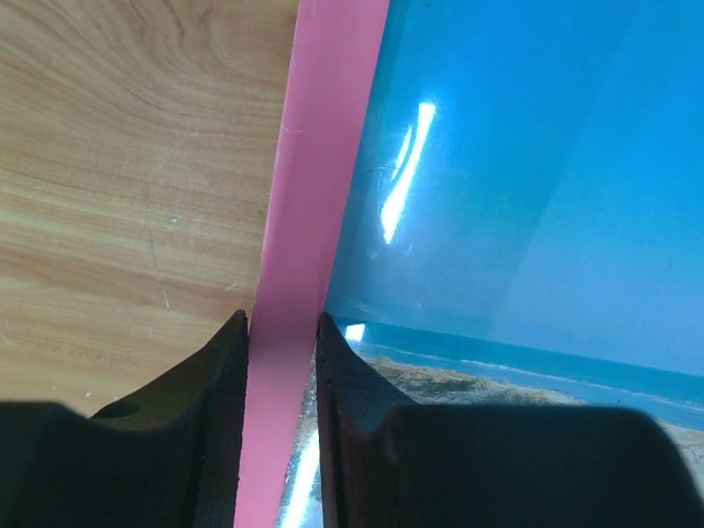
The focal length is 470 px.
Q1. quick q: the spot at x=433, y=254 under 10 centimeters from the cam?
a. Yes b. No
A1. b

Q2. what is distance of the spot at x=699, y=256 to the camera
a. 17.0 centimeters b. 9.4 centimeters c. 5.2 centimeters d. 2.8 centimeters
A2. a

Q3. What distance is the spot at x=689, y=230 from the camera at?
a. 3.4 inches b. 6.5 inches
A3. b

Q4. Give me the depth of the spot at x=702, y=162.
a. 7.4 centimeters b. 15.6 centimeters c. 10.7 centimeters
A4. b

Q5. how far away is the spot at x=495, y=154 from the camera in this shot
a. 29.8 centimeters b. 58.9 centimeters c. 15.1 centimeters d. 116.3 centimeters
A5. c

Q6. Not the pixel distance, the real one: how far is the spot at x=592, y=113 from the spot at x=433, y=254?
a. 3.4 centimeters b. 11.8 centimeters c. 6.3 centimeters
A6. c

